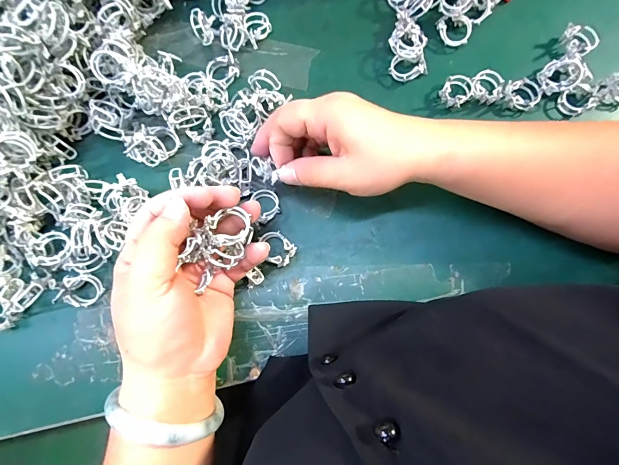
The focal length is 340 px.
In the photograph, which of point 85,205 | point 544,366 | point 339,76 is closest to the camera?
point 544,366

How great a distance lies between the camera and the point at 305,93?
316mm

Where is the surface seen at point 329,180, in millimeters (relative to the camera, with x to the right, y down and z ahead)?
(13, -35, 232)

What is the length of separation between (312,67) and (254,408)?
29.7cm

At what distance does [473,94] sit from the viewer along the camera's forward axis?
0.981ft

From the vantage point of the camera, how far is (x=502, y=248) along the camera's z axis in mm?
278

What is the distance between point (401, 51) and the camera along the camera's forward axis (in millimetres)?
305

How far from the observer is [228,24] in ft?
1.039

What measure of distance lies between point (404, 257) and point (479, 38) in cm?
21.6

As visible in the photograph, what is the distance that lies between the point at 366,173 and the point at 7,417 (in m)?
0.325

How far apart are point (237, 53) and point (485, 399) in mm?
326

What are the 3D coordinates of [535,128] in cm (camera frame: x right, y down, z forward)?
(15.7, -7.2, 23.7)

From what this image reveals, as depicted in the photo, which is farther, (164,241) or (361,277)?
(361,277)

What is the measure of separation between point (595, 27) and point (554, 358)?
1.091 ft

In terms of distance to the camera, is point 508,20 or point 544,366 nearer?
point 544,366

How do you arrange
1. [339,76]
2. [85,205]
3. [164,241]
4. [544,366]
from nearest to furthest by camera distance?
[544,366] → [164,241] → [85,205] → [339,76]

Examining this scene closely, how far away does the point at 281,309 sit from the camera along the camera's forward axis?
27.5cm

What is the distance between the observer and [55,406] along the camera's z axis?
262 mm

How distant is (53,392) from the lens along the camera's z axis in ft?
0.869

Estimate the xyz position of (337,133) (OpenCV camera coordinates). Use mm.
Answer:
(18, -63, 219)

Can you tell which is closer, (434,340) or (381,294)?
(434,340)

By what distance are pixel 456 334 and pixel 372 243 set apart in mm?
114

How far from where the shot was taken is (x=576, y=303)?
0.175 metres
